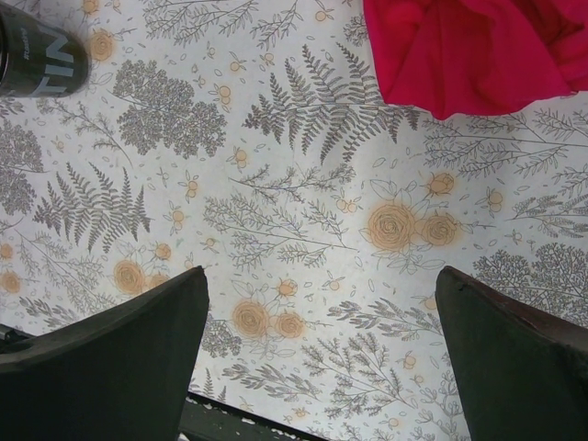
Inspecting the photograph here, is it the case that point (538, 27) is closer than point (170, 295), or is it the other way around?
point (170, 295)

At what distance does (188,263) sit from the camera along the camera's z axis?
0.420m

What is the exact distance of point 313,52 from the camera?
0.340m

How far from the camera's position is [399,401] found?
14.67 inches

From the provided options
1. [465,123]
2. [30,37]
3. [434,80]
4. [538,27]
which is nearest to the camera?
[538,27]

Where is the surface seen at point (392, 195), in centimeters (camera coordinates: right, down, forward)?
(8.6, -2.2, 34.0)

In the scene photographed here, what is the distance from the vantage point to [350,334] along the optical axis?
376mm

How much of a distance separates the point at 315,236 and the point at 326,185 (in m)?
0.049

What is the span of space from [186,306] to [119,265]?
14.15 inches

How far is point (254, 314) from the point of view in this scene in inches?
16.00

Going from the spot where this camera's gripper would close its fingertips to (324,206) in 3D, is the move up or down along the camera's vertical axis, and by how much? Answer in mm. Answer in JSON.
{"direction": "up", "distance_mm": 33}

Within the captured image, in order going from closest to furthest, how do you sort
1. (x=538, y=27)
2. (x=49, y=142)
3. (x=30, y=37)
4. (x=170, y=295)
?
(x=170, y=295) → (x=538, y=27) → (x=30, y=37) → (x=49, y=142)

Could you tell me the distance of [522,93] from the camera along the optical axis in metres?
0.268

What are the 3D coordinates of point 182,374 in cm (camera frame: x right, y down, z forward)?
(-3.4, 4.7, 12.3)

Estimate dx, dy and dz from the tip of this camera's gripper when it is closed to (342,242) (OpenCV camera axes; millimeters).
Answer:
(34, 0, 213)

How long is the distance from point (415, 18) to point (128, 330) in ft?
0.992

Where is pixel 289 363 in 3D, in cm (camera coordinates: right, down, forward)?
(-0.4, 14.5, 40.3)

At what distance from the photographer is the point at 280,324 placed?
39.9cm

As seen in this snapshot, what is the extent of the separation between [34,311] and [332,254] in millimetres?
386

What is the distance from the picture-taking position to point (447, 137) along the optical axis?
0.317 meters

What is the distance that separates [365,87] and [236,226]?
0.176m

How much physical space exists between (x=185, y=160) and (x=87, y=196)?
129mm

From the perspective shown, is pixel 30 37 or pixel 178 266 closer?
pixel 30 37

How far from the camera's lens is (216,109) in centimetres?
37.9

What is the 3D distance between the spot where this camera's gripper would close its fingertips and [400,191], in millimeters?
211

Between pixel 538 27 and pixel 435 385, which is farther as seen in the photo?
pixel 435 385

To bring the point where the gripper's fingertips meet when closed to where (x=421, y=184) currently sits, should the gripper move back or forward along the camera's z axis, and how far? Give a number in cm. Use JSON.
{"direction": "forward", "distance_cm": 18.2}
